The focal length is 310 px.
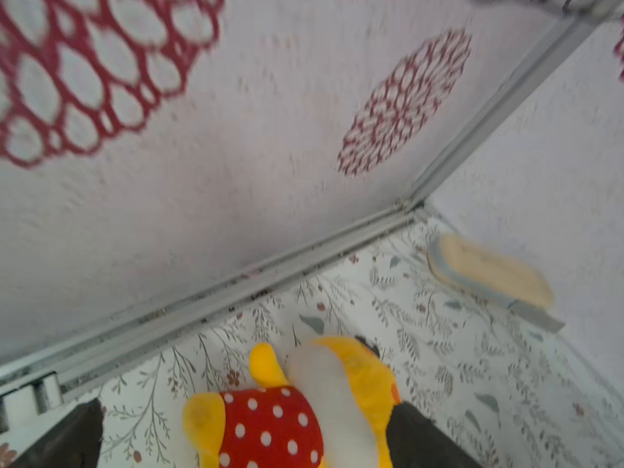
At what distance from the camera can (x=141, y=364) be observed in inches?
10.14

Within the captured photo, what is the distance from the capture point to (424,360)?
16.13 inches

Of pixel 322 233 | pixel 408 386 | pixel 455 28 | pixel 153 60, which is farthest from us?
pixel 322 233

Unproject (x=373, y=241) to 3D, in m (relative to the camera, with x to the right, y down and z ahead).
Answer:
(0.090, 0.012, 0.513)

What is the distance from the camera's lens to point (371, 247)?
1.626 ft

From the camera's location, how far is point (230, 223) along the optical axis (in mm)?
321

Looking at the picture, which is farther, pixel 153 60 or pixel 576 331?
pixel 576 331

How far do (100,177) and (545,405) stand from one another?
21.99 inches

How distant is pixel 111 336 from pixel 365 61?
13.15 inches

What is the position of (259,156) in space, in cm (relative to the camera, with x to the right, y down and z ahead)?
(-5.0, -6.5, 27.7)

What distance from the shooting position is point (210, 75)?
0.188 meters

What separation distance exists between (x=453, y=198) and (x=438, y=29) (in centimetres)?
37.8

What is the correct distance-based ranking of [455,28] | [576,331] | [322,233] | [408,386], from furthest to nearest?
[576,331] → [322,233] → [408,386] → [455,28]

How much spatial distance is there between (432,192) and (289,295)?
1.322ft

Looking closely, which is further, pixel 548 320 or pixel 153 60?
pixel 548 320

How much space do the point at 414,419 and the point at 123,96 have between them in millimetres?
192

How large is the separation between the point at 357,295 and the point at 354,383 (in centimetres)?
17.5

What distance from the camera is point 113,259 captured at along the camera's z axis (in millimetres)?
244

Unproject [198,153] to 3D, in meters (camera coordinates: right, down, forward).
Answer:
(-0.088, -0.058, 0.226)

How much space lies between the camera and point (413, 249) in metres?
0.534

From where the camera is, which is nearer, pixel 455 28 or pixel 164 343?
pixel 164 343

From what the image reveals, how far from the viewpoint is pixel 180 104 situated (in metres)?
0.188

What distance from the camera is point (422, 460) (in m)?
0.079
